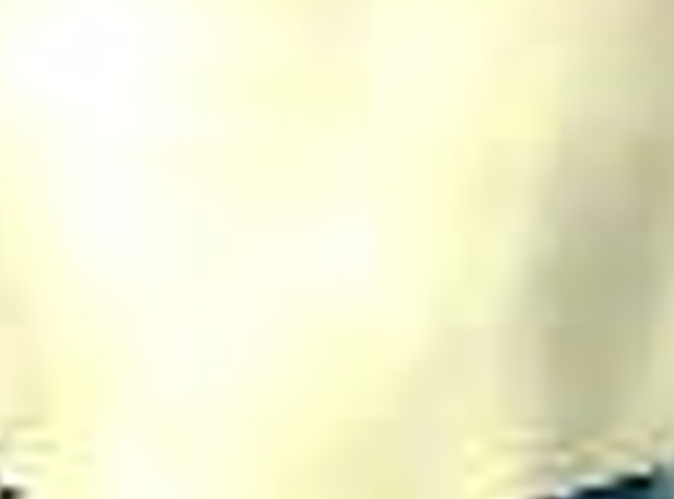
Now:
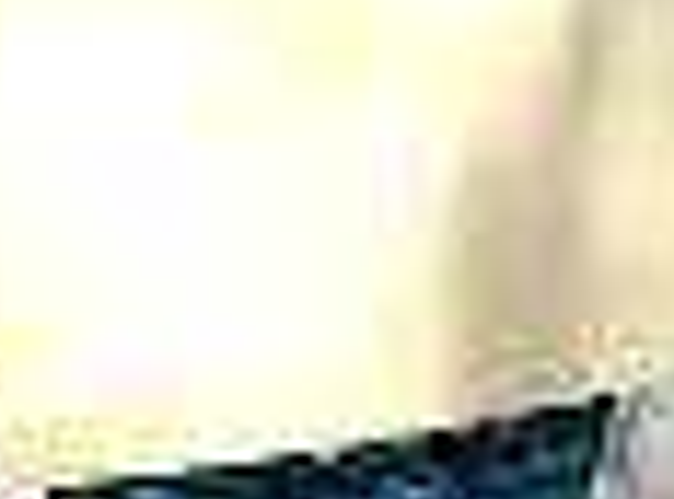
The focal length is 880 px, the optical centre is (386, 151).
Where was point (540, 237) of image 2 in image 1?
[594, 320]
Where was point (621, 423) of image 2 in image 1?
[662, 481]
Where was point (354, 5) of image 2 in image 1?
[482, 123]
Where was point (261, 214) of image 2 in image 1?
[373, 325]
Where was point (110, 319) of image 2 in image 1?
[220, 428]
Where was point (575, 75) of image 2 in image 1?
[669, 179]
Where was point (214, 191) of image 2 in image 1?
[333, 306]
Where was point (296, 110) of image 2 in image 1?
[417, 226]
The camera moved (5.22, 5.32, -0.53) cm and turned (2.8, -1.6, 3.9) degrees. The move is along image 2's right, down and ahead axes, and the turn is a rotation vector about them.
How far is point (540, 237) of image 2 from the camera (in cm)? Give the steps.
Match in image 1: (594, 320)
Lens distortion: too large to triangulate
Depth ≈ 37.7 cm
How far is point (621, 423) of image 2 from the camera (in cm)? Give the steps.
Match in image 1: (662, 481)
Lens distortion: too large to triangulate
Depth ≈ 50.2 cm
